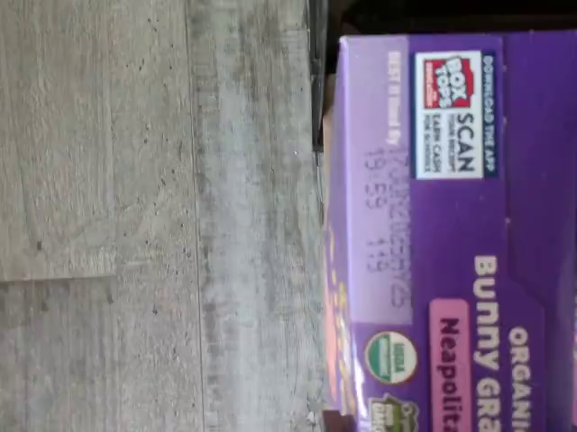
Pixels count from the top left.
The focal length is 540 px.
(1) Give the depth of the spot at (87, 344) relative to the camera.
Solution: 14.9 inches
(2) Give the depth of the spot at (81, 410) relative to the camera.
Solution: 14.9 inches
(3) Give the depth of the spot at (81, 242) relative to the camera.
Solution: 15.0 inches
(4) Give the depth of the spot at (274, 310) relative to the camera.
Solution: 14.9 inches
